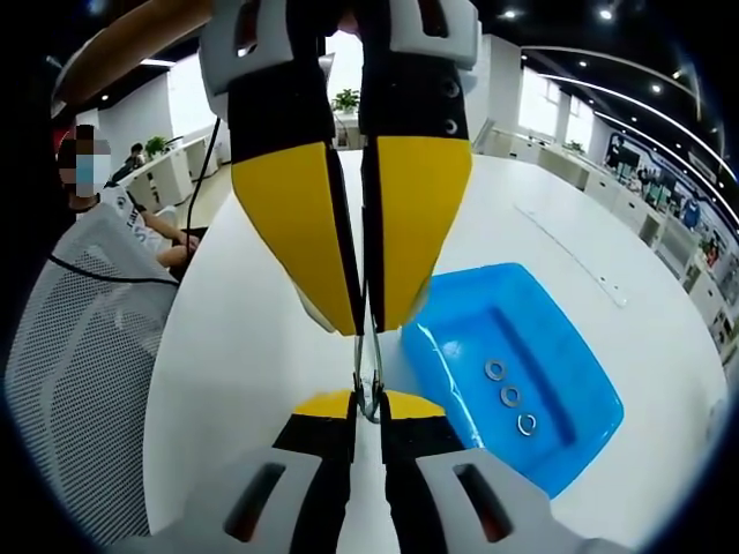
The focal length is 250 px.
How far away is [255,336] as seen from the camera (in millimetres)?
193

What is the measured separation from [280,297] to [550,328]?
245 mm

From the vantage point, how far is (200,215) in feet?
6.78

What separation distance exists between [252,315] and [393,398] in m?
0.17

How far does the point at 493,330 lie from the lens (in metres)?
0.20

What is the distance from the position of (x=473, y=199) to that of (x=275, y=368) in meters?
0.43

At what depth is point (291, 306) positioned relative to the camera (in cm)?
22.0

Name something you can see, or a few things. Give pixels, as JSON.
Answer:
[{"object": "thin metal tweezers", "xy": [378, 356]}]

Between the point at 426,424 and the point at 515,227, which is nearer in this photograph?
the point at 426,424

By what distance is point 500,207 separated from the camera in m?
0.41

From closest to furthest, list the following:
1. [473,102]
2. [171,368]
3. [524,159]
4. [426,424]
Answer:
[426,424] < [171,368] < [524,159] < [473,102]

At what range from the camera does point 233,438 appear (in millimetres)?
125

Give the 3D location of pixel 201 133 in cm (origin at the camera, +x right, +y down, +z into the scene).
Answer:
(-298.6, -262.4, 292.4)

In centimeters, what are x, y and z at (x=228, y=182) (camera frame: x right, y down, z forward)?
(-198.8, -138.1, 278.0)

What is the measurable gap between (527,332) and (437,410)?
0.15 m

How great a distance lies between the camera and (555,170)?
6.730 ft

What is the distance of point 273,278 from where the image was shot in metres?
0.25

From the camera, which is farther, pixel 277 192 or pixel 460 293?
pixel 460 293
